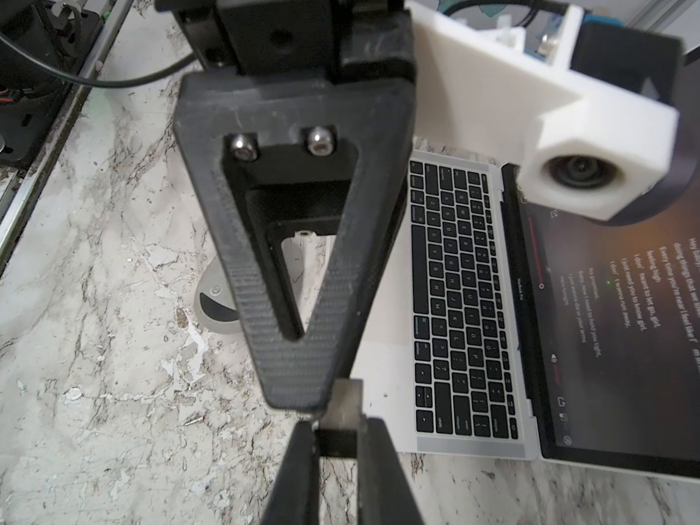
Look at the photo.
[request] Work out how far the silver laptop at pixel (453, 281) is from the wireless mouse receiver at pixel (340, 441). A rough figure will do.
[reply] 321 millimeters
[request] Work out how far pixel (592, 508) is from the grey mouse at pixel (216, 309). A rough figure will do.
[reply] 375 millimeters
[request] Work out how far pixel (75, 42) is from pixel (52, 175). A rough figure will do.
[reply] 146 millimeters
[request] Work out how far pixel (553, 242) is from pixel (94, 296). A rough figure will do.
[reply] 440 millimeters
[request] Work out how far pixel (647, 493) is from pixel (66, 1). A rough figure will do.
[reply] 782 millimeters
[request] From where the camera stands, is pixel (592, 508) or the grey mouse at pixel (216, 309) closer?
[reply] the grey mouse at pixel (216, 309)
